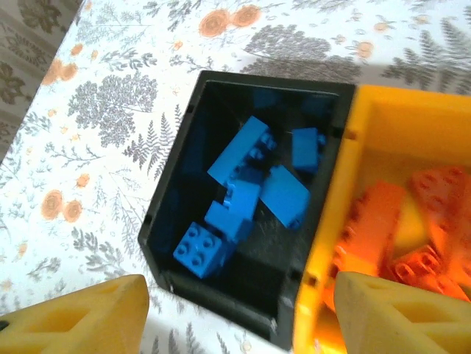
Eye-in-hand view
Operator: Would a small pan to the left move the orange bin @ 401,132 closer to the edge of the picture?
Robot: Yes.
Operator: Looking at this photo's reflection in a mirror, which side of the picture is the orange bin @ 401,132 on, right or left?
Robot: Left.
